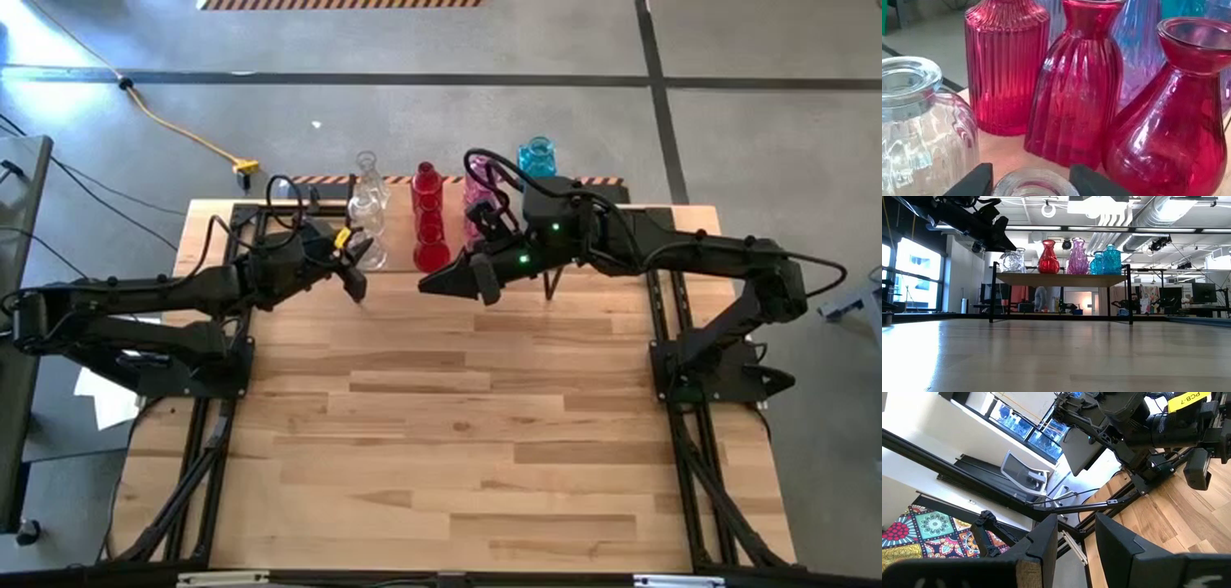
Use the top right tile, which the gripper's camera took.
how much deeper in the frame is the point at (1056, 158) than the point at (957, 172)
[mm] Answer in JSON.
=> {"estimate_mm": 92}
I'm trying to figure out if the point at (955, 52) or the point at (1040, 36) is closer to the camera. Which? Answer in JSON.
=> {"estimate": "point at (1040, 36)"}
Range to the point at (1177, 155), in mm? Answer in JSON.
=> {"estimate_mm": 183}
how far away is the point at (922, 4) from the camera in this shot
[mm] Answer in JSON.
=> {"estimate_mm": 3736}
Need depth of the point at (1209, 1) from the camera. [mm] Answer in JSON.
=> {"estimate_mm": 245}
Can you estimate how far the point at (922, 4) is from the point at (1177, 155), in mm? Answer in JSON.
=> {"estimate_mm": 4088}
